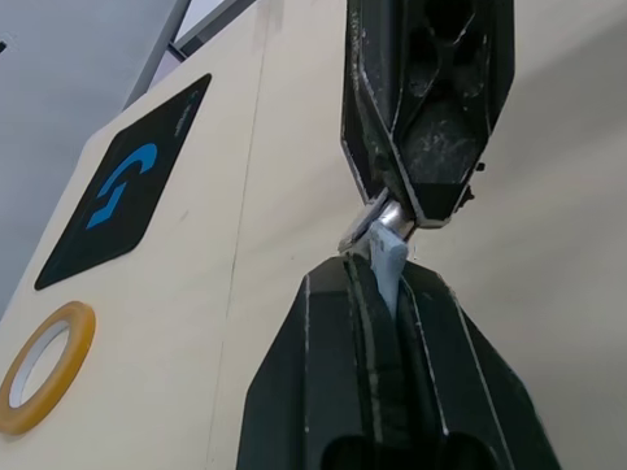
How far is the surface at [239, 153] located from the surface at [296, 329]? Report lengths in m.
0.405 metres
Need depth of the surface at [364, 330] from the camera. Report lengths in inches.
2.7 inches
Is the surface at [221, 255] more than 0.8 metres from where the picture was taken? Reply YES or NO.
NO
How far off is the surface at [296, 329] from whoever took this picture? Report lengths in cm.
6.9 centimetres
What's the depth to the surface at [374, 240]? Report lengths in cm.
8.0 centimetres
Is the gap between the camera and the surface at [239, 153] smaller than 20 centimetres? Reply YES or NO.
NO
